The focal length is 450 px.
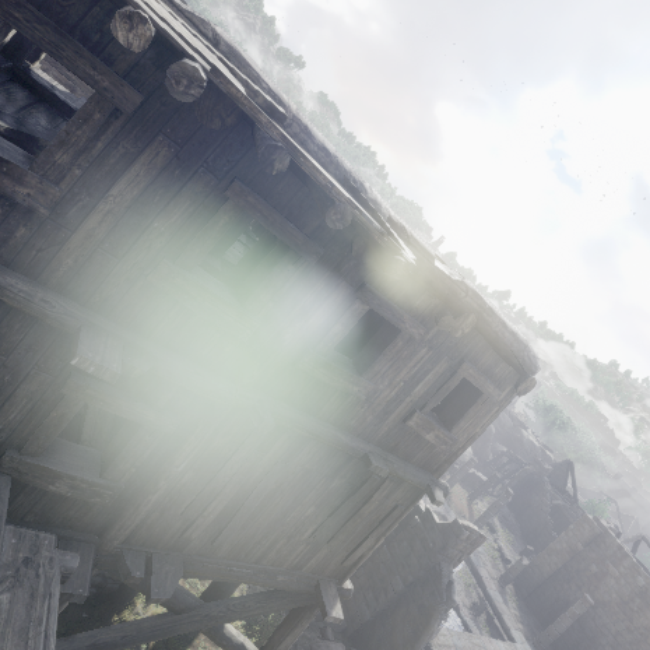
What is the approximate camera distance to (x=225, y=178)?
15.1 ft

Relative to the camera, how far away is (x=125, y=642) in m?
7.58

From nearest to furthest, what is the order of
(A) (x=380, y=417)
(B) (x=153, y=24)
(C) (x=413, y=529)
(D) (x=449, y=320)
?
1. (B) (x=153, y=24)
2. (D) (x=449, y=320)
3. (A) (x=380, y=417)
4. (C) (x=413, y=529)

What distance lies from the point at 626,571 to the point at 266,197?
31.6 m

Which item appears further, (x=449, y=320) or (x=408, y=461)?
(x=408, y=461)

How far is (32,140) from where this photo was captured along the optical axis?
7345 mm

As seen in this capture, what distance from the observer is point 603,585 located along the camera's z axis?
26.2 m

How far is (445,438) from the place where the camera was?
7790mm

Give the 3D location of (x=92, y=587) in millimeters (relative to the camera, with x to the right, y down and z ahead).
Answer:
(-4645, 5261, 10024)

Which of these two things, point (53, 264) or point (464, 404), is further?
point (464, 404)

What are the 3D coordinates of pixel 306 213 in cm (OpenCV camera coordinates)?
(-19, -131, 509)

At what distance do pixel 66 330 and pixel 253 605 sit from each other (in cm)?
629

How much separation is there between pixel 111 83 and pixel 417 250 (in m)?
3.74

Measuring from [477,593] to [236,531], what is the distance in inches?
927

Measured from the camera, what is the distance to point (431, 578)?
13.6 m

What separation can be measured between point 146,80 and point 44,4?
83 centimetres

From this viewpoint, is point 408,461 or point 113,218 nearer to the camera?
point 113,218

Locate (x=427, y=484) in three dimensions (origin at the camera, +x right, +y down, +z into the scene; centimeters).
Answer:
(188, 284, 823)

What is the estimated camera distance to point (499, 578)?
2786cm

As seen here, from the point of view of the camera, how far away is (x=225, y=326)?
5.35 m

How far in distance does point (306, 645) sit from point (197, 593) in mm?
3625

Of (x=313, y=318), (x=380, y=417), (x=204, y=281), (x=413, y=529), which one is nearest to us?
(x=204, y=281)

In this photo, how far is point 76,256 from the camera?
4.52 m
